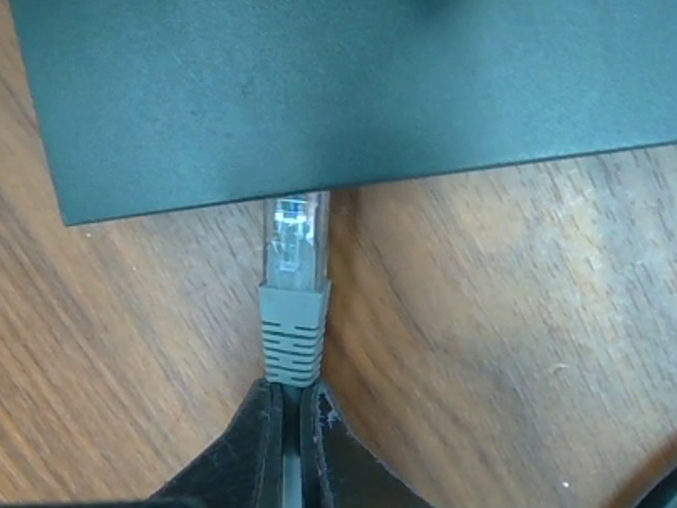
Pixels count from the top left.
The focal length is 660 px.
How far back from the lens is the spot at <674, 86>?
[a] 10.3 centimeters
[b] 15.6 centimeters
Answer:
[a]
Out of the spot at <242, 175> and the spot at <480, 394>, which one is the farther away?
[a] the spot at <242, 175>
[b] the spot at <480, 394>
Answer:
[b]
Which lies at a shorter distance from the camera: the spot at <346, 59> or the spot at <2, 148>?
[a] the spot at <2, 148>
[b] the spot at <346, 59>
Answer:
[b]
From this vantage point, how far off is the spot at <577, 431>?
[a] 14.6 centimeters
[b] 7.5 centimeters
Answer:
[a]
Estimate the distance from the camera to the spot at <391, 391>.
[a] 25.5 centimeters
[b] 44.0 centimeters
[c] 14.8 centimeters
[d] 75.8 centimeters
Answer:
[c]
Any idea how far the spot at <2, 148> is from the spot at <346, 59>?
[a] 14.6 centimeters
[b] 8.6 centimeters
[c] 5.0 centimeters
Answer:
[b]
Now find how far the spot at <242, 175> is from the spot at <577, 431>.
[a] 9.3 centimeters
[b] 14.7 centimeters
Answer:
[a]
